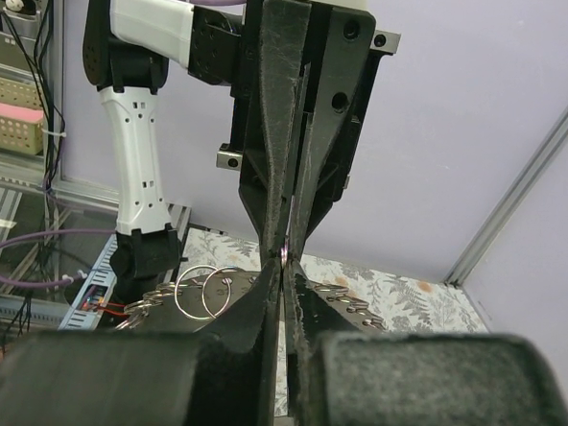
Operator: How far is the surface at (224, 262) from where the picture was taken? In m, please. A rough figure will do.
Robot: The surface at (224, 262) sits about 0.76 m away.
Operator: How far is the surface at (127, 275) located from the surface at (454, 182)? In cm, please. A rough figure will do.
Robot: It's about 73 cm.
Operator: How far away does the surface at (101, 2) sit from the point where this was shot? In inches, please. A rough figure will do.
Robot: Looks like 17 in.
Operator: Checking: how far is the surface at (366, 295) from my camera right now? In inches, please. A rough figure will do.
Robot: I'd say 32 in.
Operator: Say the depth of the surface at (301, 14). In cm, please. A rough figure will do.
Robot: It's roughly 17 cm from the lens.
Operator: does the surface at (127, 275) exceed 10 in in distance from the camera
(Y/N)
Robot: Y.
